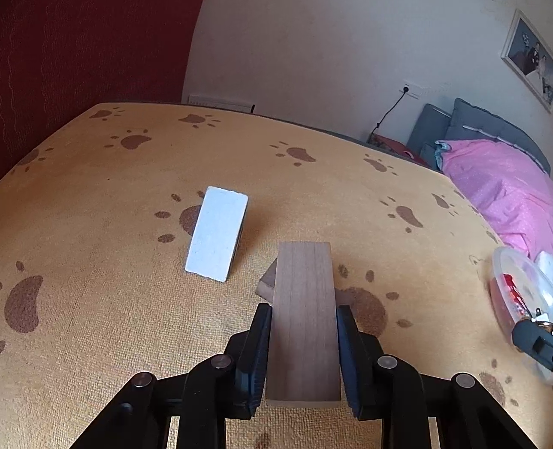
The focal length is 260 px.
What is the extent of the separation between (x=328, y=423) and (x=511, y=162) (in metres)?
1.752

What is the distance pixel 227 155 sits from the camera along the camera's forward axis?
0.979ft

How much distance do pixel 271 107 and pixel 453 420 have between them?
1.638m

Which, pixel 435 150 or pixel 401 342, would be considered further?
pixel 435 150

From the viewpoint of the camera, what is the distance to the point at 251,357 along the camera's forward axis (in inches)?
3.16

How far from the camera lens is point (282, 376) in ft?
0.300

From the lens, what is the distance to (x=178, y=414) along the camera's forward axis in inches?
2.49

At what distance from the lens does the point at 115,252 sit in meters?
0.160

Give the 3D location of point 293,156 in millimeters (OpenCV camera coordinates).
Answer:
(21, -89, 338)

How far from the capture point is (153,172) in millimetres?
240

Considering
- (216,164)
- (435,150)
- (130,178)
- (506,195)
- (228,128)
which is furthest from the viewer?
(435,150)

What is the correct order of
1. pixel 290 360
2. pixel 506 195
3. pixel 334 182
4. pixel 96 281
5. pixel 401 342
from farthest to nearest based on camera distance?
pixel 506 195 > pixel 334 182 > pixel 401 342 > pixel 96 281 > pixel 290 360

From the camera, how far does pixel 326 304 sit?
0.116 metres

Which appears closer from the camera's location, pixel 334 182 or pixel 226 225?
pixel 226 225

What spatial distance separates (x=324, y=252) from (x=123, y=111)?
0.406m

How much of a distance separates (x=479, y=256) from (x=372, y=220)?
0.621 ft

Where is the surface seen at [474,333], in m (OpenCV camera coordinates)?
(0.180, 0.099, 0.177)

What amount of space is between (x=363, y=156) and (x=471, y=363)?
1.170 feet

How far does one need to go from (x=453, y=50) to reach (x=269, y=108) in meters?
1.361

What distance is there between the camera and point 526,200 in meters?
0.832

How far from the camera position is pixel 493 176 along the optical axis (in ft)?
3.319

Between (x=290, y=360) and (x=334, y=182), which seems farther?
(x=334, y=182)

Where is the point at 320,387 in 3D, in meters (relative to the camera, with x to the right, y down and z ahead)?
(0.016, 0.063, 0.088)
